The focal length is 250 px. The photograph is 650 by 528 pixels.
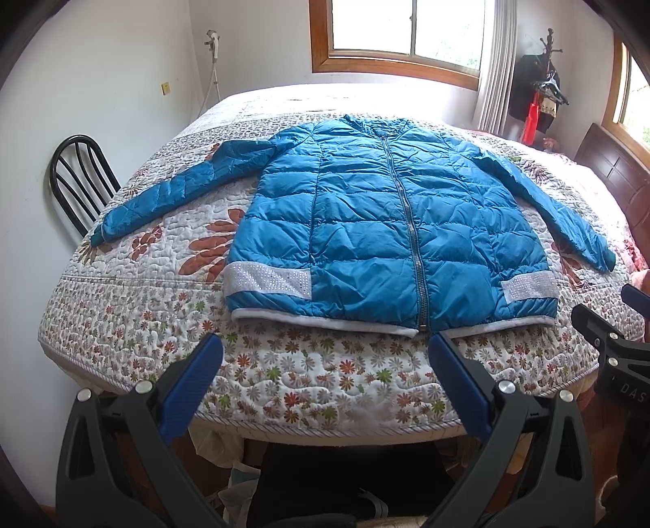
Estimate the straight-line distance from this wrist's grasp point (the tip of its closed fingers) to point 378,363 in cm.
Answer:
11.4

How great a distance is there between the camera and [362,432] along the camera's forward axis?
0.610 feet

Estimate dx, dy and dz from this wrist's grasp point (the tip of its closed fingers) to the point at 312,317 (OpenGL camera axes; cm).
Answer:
(-1.3, -1.3, -10.7)

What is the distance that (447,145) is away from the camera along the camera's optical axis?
49.4 cm

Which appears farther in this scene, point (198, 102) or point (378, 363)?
point (198, 102)

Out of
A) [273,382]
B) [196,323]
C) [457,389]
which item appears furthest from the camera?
[196,323]

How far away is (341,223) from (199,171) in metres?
0.356

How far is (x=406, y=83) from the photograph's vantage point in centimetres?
158.9

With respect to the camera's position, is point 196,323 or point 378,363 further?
point 196,323

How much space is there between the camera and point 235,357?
8.98 inches

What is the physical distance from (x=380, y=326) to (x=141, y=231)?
0.444 metres

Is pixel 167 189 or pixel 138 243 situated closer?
pixel 138 243

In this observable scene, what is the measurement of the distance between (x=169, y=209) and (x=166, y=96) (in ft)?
5.101

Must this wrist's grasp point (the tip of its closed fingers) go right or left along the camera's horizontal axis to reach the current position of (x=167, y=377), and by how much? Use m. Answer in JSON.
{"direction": "left", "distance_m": 0.058}

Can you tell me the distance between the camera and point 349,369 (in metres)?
0.216

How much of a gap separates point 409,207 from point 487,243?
4.85 inches

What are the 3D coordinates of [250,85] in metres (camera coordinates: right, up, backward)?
(-0.619, 1.483, -1.575)

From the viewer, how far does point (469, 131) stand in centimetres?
69.0

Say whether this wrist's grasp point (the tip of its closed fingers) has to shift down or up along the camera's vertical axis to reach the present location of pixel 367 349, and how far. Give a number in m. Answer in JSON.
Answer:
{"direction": "down", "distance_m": 0.045}

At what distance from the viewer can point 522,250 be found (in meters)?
0.267

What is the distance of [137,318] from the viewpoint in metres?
0.258

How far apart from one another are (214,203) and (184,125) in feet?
5.541

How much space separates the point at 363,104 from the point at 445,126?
0.317 metres

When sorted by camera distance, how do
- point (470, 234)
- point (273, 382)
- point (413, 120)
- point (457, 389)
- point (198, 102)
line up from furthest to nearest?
point (198, 102) > point (413, 120) > point (470, 234) > point (273, 382) > point (457, 389)

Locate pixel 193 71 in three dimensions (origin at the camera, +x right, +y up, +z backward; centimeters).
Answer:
(-108.3, 159.9, -134.9)

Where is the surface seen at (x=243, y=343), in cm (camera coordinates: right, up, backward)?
(-8.5, -7.8, -23.7)

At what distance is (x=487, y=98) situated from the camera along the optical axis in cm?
142.8
